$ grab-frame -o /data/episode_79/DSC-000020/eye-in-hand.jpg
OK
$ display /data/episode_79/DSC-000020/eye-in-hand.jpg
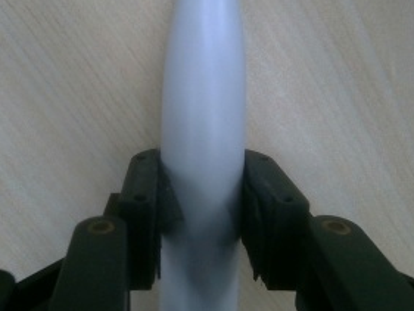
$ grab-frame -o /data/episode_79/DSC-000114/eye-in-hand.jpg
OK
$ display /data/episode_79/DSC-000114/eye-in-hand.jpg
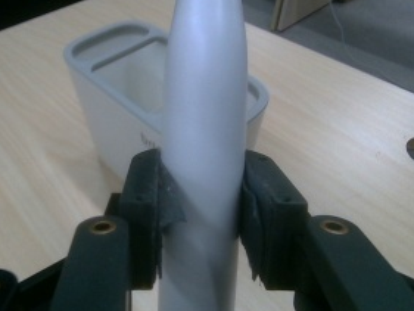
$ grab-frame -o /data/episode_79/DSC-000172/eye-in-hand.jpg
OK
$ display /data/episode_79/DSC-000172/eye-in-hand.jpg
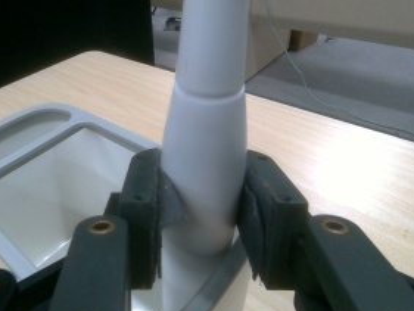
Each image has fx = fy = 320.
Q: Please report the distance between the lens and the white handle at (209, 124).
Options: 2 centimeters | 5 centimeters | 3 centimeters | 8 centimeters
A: 8 centimeters
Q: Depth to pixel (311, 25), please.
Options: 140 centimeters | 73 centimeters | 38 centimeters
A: 140 centimeters
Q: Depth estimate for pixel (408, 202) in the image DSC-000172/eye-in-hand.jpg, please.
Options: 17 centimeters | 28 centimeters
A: 28 centimeters
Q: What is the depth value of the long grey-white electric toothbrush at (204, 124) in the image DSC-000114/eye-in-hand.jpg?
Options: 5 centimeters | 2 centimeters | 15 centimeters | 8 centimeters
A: 8 centimeters
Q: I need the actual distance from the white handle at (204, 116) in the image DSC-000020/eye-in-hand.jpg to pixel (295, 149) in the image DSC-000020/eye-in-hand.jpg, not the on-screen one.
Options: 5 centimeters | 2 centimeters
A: 5 centimeters
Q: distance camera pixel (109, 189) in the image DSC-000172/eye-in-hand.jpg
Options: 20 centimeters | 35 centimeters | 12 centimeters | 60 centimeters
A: 20 centimeters
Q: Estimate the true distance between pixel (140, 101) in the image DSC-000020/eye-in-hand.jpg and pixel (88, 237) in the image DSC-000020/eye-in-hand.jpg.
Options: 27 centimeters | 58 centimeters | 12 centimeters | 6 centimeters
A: 6 centimeters
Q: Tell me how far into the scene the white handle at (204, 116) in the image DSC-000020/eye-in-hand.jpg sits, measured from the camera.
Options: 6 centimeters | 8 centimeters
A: 8 centimeters
